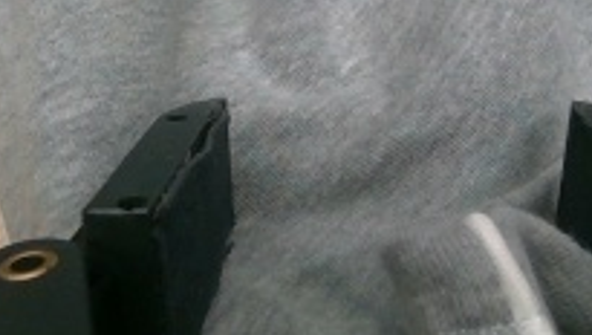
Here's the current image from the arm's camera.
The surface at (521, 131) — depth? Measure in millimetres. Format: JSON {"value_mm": 98}
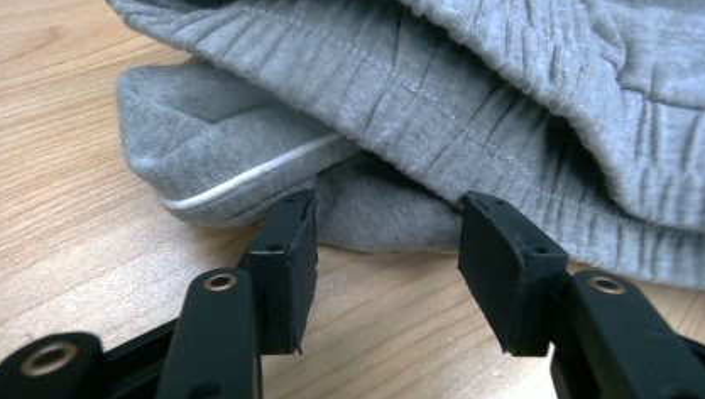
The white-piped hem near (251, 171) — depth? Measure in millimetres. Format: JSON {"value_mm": 84}
